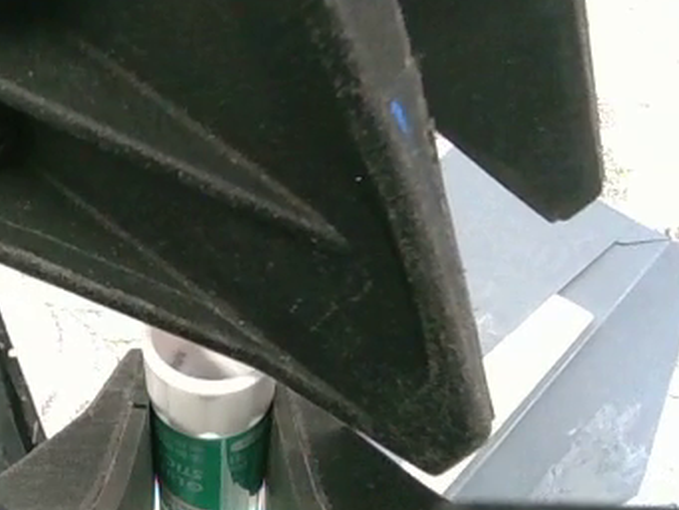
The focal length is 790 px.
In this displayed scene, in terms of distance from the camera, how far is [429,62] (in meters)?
0.158

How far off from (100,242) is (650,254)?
32.0 cm

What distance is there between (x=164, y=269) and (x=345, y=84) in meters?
0.038

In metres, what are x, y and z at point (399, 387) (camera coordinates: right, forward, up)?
(0.007, 0.095, -0.016)

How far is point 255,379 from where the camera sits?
107mm

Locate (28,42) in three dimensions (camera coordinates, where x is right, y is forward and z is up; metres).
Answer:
(-0.034, 0.081, 0.023)

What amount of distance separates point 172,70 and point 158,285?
2.8 centimetres

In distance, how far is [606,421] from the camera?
0.325 meters

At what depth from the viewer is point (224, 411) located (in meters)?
0.109

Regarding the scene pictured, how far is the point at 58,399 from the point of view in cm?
38.8

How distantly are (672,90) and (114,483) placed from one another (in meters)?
0.388

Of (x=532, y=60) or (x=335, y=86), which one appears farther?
(x=532, y=60)

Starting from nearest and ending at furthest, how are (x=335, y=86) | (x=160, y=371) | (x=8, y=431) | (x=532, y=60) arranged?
(x=335, y=86)
(x=160, y=371)
(x=532, y=60)
(x=8, y=431)

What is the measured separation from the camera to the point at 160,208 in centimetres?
9.4

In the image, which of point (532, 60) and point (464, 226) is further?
point (464, 226)

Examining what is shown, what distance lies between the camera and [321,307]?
0.306 ft

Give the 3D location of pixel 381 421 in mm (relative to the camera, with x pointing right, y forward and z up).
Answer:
(5, 100, -21)

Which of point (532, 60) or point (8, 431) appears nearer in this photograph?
point (532, 60)

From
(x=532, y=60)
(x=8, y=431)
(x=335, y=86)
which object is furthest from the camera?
(x=8, y=431)

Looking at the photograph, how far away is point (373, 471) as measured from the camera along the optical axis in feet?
0.299

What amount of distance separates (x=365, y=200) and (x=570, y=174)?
0.284 feet

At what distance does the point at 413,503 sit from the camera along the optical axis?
81 mm

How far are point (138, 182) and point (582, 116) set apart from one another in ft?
0.303
